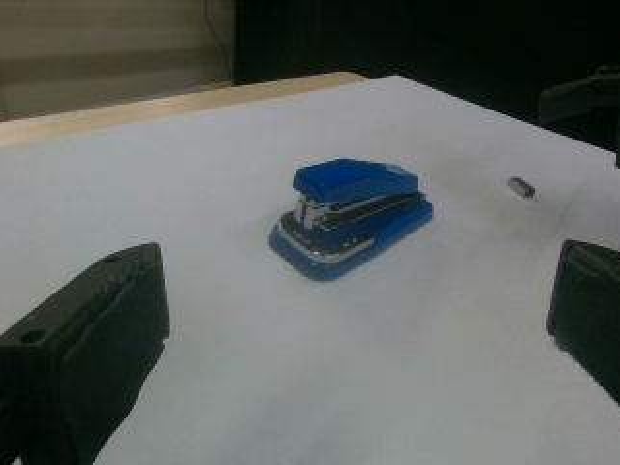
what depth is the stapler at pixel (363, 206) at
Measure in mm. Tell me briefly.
From where the picture was taken, the stapler at pixel (363, 206) is about 288 mm away.
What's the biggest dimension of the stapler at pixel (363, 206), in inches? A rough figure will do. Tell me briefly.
Taking its longest dimension, the stapler at pixel (363, 206) measures about 4 in.
